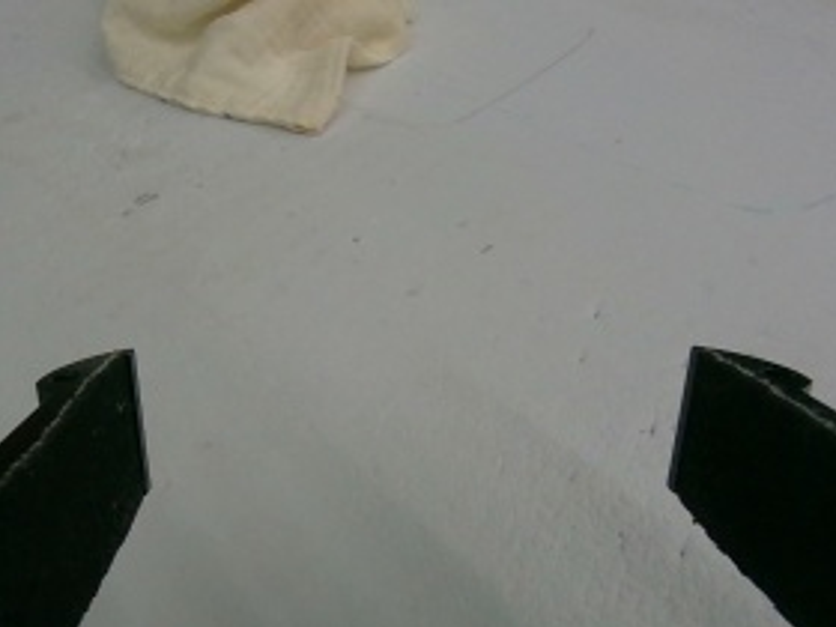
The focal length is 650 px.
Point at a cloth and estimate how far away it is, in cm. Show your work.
Location: (249, 61)
Edge pixels: (114, 65), (371, 65)
Span in pixels = 371 − 114 = 257 px
Real span ≈ 12.0 cm
Distance from the camera = focal length × real span / span in pixels = 650 × 12.0 / 257 = 30.4 cm
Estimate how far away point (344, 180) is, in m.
0.25
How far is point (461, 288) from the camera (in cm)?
20.6
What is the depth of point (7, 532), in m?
0.06
